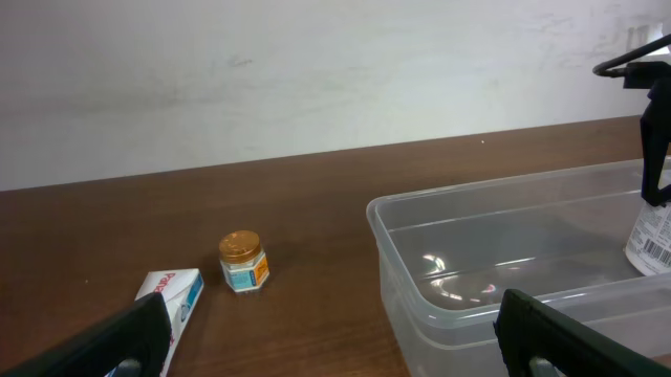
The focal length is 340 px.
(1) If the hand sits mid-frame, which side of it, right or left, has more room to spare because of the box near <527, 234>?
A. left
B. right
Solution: A
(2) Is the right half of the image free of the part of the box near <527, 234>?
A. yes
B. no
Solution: B
